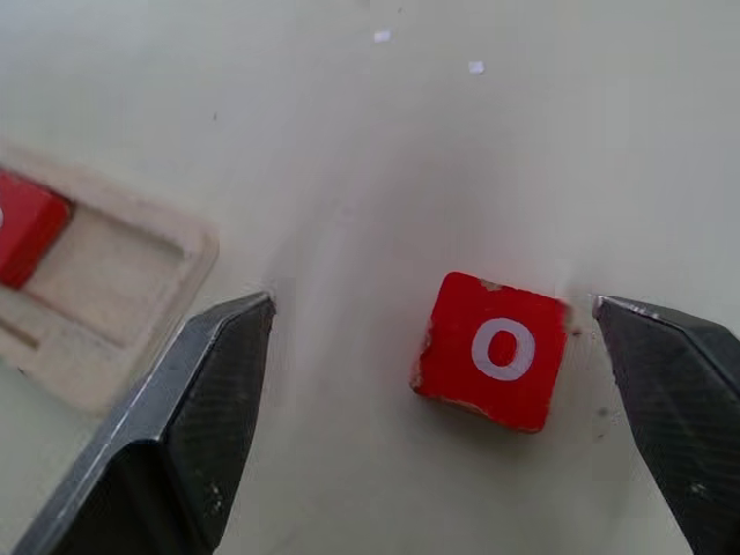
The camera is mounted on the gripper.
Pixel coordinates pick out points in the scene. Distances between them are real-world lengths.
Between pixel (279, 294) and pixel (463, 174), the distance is 6 cm.
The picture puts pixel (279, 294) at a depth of 12 cm.
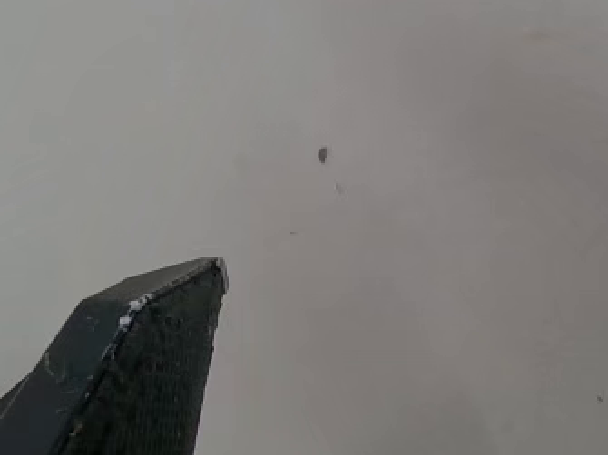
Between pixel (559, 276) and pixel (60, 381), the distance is 11 cm.
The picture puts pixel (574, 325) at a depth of 14 cm.
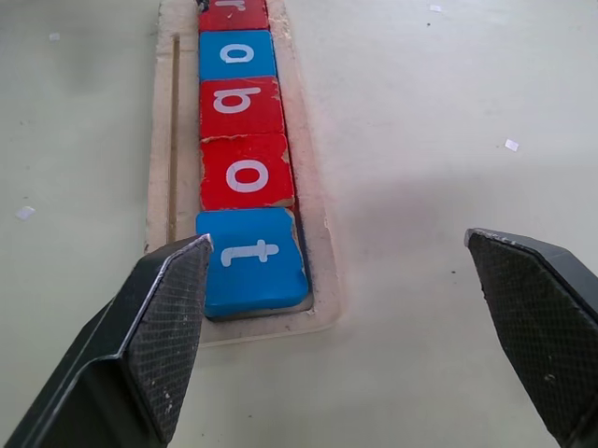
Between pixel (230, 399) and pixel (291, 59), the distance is 14 cm.
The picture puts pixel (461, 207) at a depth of 13 cm.
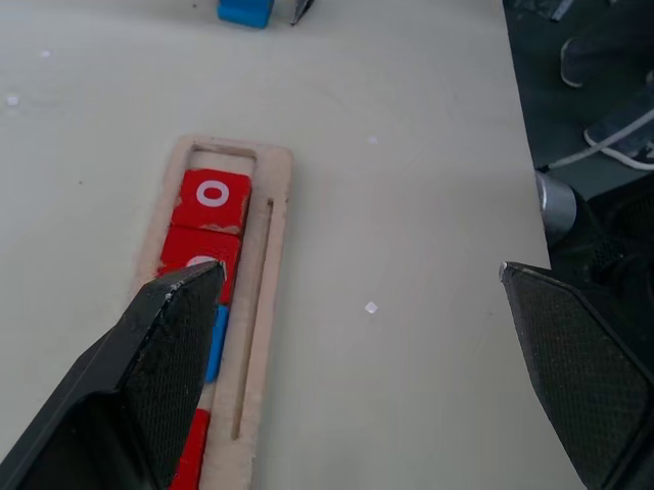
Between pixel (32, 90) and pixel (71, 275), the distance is 11 cm.
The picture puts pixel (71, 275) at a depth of 17 cm.
